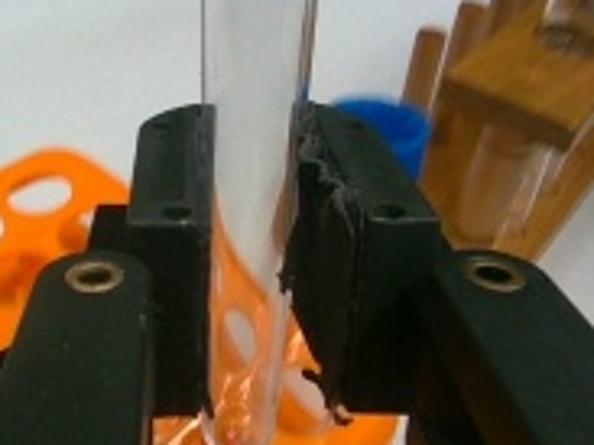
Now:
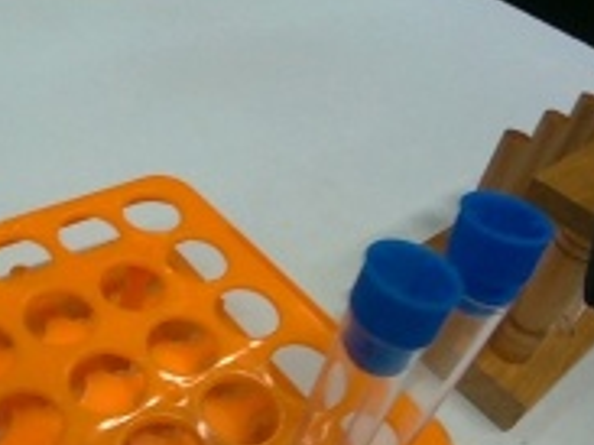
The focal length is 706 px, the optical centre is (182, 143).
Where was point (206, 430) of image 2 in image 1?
hidden
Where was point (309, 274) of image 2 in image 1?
hidden
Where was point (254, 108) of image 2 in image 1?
[170, 59]
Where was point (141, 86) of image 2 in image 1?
[45, 58]
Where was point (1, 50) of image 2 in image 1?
out of view
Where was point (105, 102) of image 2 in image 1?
[8, 82]
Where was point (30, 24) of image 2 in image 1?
out of view
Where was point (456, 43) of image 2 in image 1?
out of view
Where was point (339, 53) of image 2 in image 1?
out of view
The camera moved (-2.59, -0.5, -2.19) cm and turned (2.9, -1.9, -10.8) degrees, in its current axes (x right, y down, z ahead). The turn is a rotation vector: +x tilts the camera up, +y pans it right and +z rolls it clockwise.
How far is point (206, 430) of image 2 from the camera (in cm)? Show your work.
Match in image 1: hidden, so can't triangulate
Estimated depth ≈ 15.9 cm
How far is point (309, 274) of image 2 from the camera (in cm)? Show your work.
Match in image 1: hidden, so can't triangulate
Estimated depth ≈ 27.7 cm
